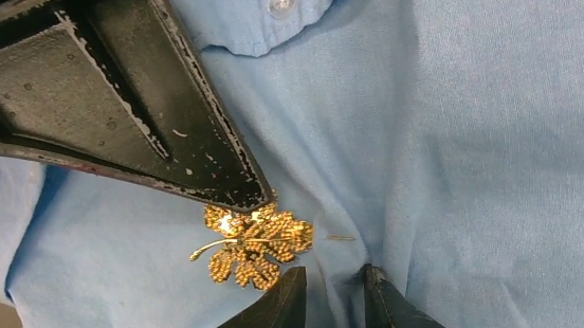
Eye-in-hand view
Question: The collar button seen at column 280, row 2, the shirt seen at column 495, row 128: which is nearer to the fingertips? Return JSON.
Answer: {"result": "shirt"}

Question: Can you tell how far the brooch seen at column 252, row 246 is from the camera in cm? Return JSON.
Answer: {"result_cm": 15.7}

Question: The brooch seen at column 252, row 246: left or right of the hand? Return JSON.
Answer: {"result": "left"}

